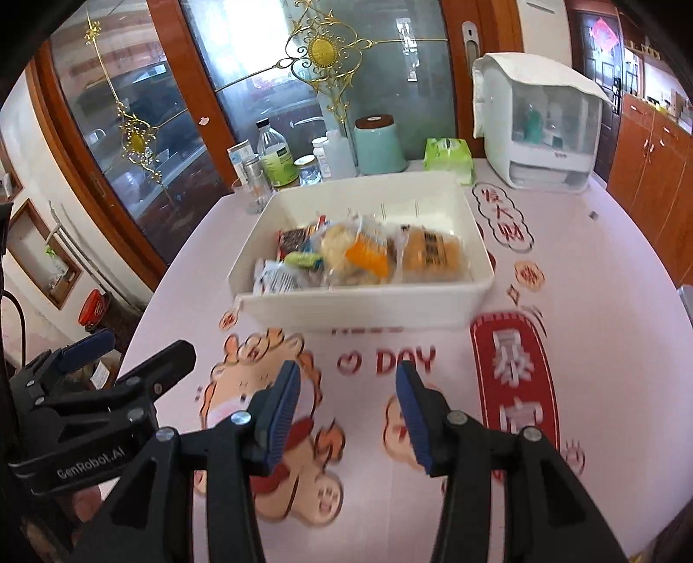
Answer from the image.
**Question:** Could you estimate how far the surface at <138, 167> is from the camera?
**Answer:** roughly 67.5 centimetres

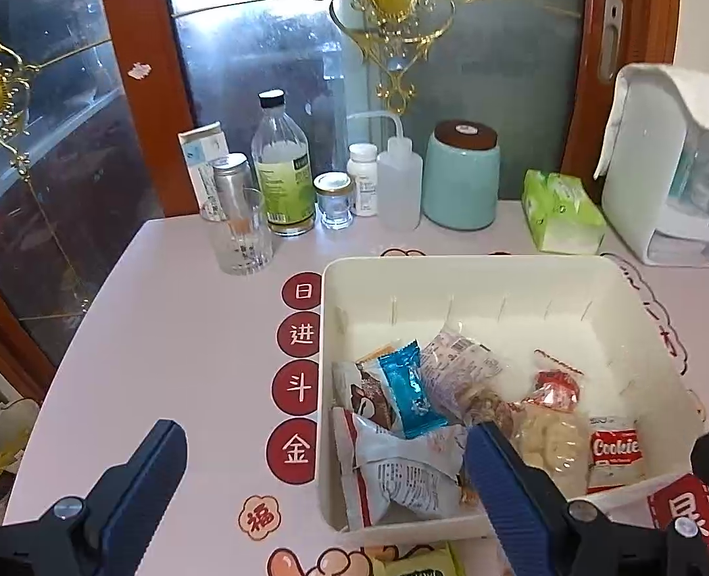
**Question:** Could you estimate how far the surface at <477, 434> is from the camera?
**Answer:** roughly 10.7 centimetres

